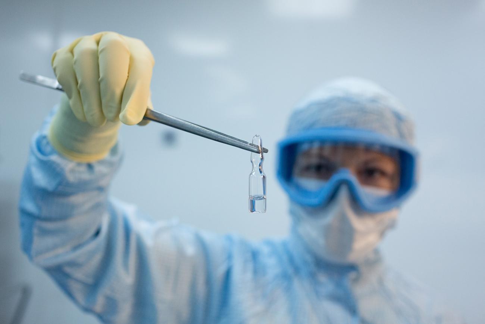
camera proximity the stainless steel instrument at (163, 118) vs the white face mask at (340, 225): stainless steel instrument
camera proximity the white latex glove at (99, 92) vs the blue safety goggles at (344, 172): white latex glove
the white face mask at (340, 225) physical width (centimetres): 12.6
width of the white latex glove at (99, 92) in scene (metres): 0.086
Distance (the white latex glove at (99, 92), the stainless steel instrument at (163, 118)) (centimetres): 8.1
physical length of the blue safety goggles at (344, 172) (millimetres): 195
